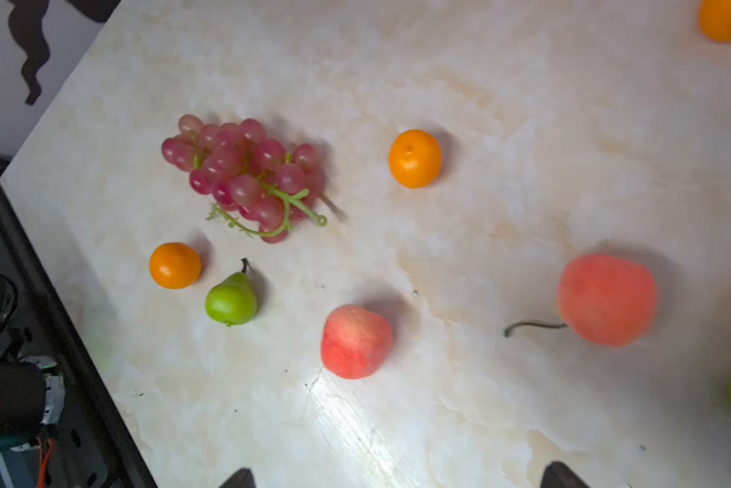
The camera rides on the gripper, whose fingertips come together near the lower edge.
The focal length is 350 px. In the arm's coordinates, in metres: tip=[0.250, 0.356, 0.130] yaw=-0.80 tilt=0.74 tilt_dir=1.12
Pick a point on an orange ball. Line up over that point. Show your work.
Orange ball: pixel (174, 261)
Where the gripper would land: (454, 422)
Gap right in the image ≈ -0.194 m
Gap up in the image ≈ 0.099 m
Image right, in the arm's axes = (cos(yaw), sin(yaw)) = (cos(-0.80), sin(-0.80)) = (0.697, -0.717)
Image up, in the arm's axes = (-sin(yaw), cos(yaw)) = (0.717, 0.697)
Move = gap right * image right + gap up * image up = -0.194 * (0.697, -0.717) + 0.099 * (0.717, 0.697) = (-0.064, 0.208) m
Goal = tip + move = (0.250, 0.356) + (-0.064, 0.208) = (0.186, 0.564) m
Distance to move = sqrt((-0.064)^2 + 0.208^2) = 0.218 m
Lined up before the move (within 0.02 m)? 0.218 >= 0.02, so no
